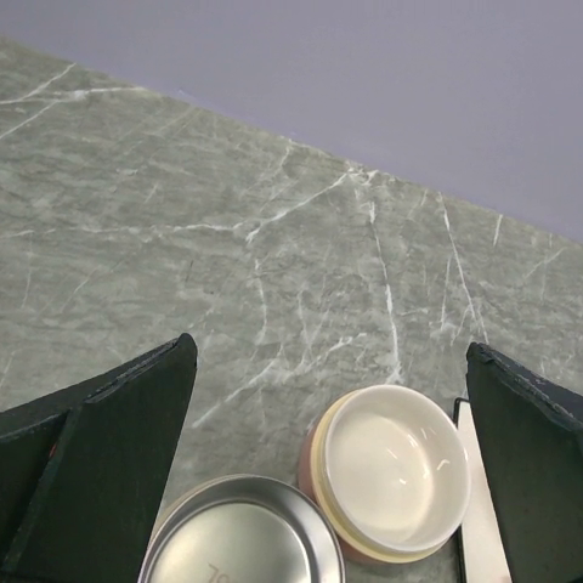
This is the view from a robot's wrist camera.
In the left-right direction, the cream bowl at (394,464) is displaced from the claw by 0.040 m right.
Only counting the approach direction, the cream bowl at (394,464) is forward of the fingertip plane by 0.048 m.
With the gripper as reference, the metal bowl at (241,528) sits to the left.
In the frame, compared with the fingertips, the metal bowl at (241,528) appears lower.
